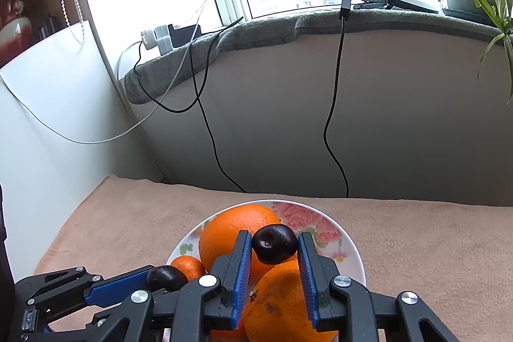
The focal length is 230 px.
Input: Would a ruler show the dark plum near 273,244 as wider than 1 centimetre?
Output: Yes.
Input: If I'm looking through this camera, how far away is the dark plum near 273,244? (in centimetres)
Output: I'd say 11.0 centimetres.
